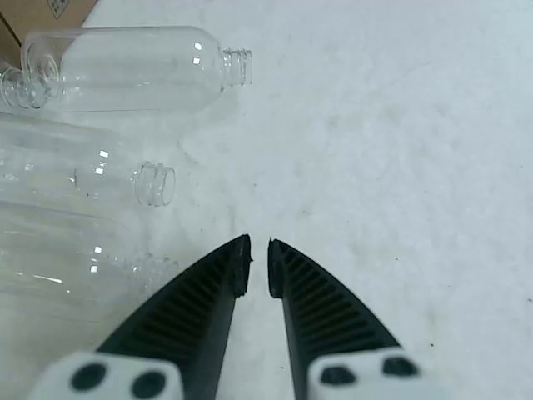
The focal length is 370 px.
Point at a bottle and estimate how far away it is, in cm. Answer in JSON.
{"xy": [143, 67], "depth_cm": 22.3}
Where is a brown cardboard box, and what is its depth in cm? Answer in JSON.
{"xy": [21, 16], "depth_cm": 20.4}
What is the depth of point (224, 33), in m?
0.25
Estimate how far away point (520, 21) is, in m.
0.27
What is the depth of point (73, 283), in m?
0.17
